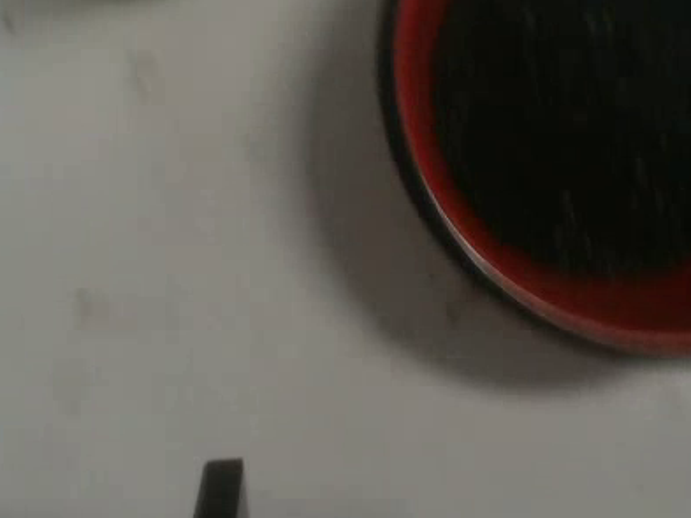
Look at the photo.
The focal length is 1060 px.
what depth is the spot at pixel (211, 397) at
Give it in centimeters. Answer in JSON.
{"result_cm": 32.5}
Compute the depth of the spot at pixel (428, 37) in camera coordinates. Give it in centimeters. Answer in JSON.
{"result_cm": 30.4}
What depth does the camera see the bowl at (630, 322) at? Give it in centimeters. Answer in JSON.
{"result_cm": 28.2}
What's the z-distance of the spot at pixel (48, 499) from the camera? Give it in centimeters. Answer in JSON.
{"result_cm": 31.8}
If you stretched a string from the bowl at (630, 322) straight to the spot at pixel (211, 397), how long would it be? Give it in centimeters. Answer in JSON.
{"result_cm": 12.5}
